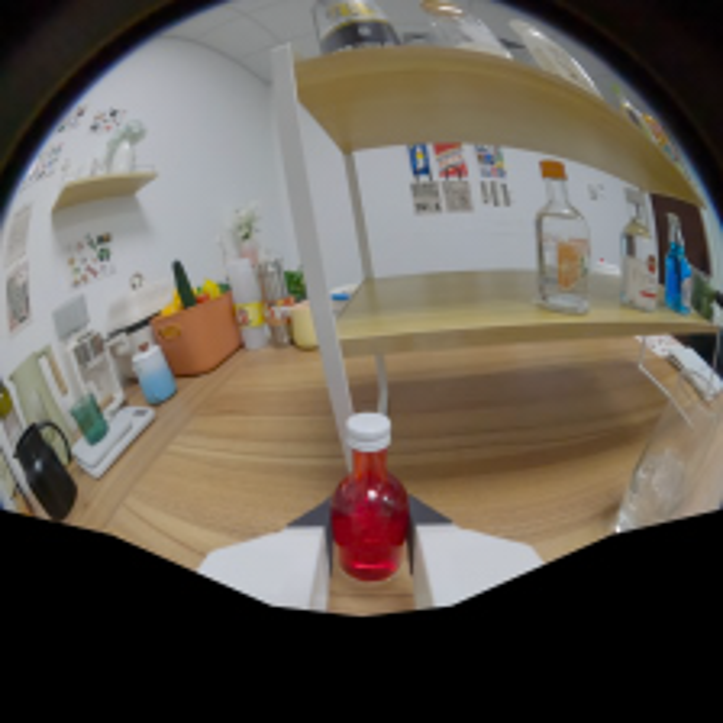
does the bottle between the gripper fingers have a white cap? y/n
Yes, it's white.
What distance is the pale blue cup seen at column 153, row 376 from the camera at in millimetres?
435 millimeters
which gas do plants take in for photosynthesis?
Carbon dioxide
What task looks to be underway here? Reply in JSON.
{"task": "handling a bottle of red liquid with a gripper, in front of a shelf"}
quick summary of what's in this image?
A fisheye view of a gripper holding a small bottle of red liquid over a wooden counter, with a shelf of bottles behind it and assorted kitchen items to the left.
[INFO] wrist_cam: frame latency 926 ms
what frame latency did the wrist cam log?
The wrist cam logged a frame latency of 926 ms.
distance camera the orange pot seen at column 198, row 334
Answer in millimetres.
518 millimeters
